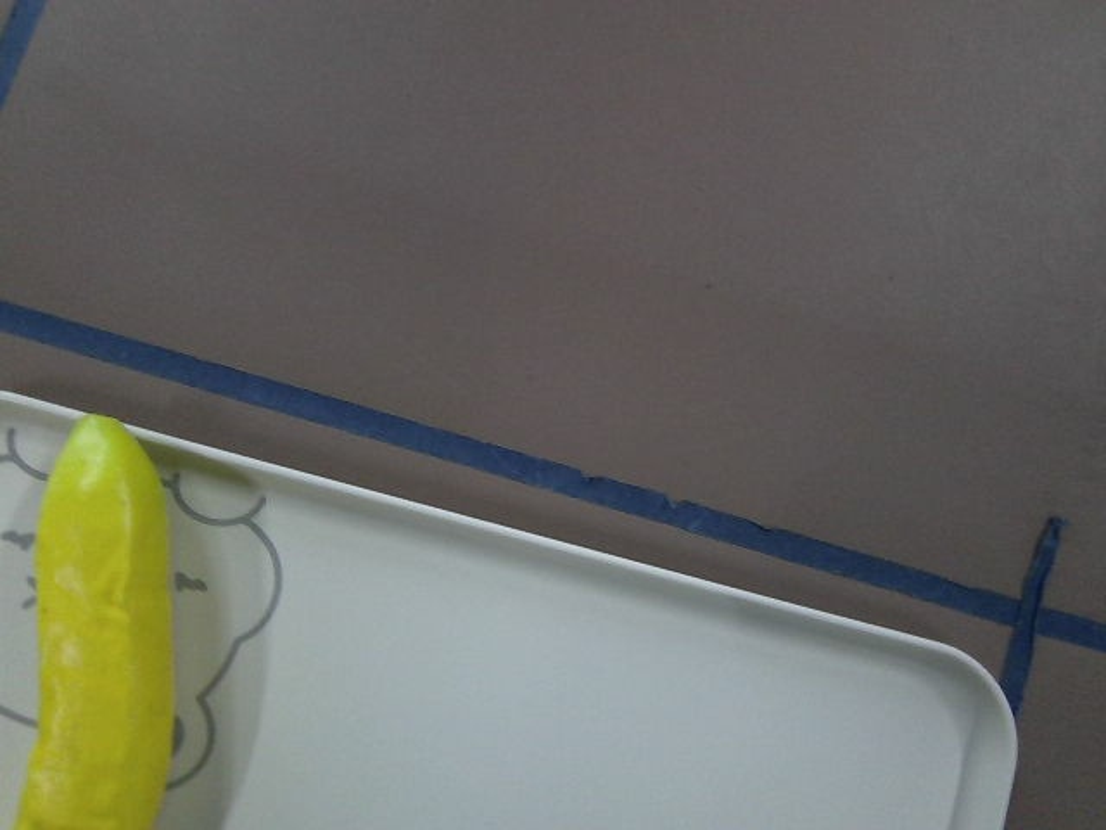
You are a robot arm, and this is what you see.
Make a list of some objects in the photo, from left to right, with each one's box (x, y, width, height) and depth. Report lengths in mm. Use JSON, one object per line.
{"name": "white tray", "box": [0, 393, 1016, 437], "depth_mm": 263}
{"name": "yellow banana", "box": [16, 415, 157, 415], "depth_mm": 224}

